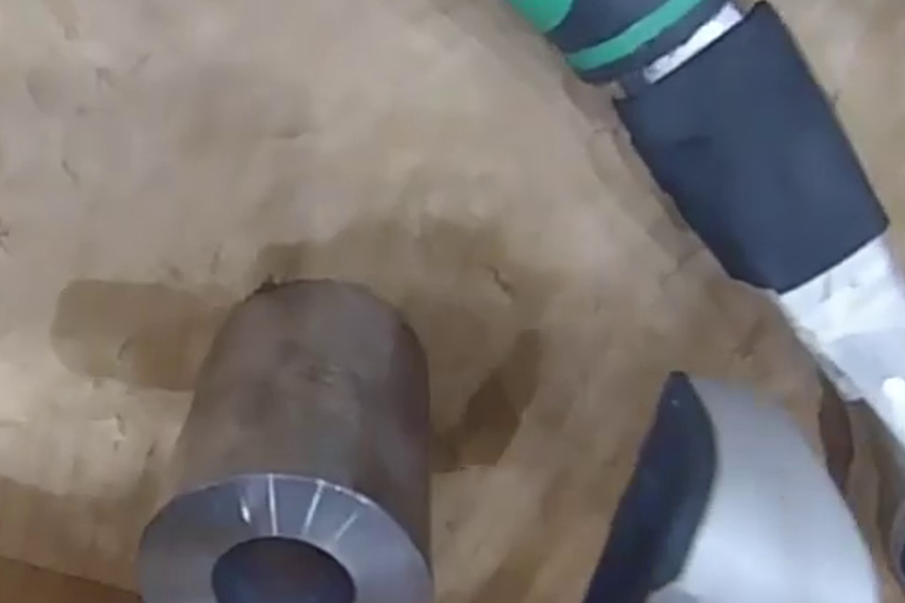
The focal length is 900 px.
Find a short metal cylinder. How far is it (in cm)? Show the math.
Position in the image: (289, 436)
Edge pixels: (168, 483), (431, 483)
Span in pixels = 431 - 168 = 263 px
Physical span ≈ 3.6 cm
Depth = focal length × physical span / span in pixels = 900 × 3.6 / 263 = 12.3 cm
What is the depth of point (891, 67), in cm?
11.9
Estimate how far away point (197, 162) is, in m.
0.136
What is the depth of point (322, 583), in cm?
12.2
